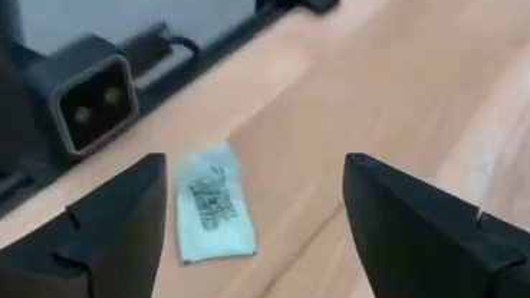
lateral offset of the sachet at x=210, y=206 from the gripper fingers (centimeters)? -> left 1.0
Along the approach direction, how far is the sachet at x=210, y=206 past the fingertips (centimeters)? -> 8.6
